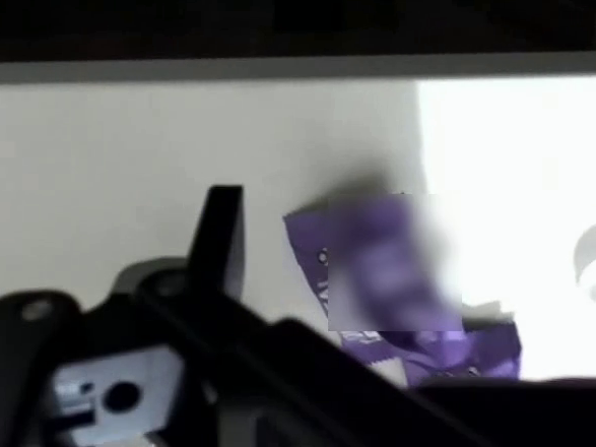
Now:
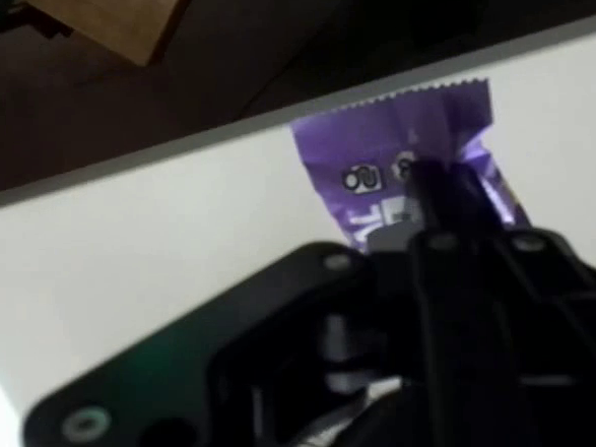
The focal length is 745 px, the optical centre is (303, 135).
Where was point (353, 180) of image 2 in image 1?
moved
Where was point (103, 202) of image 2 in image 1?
out of view
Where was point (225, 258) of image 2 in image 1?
out of view
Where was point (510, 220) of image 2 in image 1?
on the gripper
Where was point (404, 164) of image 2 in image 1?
moved
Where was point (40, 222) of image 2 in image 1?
out of view
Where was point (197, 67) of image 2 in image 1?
out of view
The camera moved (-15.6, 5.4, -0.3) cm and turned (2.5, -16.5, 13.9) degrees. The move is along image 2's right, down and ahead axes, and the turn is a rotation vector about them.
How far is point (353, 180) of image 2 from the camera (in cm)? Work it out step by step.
In image 1: it moved, so can't triangulate
Estimated depth ≈ 17.0 cm
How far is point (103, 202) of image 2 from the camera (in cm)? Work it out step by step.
In image 1: out of view, so can't triangulate
Estimated depth ≈ 34.2 cm
